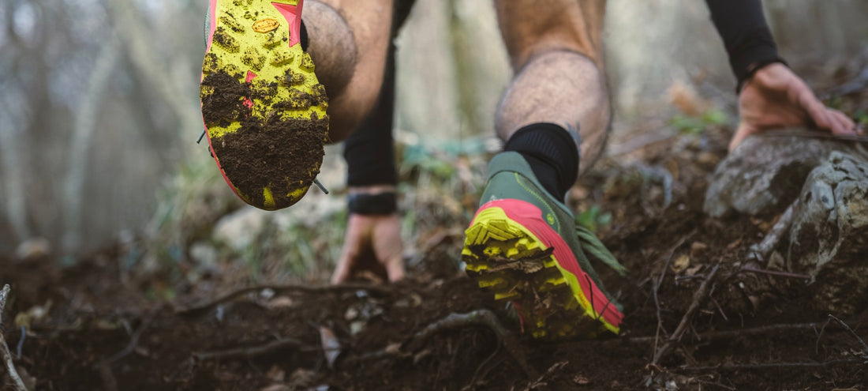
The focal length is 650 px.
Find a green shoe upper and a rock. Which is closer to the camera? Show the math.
Green shoe upper: pixel (551, 208), depth ≈ 67.0 cm
Rock: pixel (766, 173), depth ≈ 86.6 cm
Comparison: 67.0 < 86.6
Closer: green shoe upper
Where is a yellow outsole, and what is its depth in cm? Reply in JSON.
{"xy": [525, 277], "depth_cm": 62.2}
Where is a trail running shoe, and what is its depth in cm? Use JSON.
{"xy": [537, 257], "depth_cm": 60.7}
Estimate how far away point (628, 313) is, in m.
0.71
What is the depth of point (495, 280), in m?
0.62
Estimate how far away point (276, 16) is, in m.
0.59
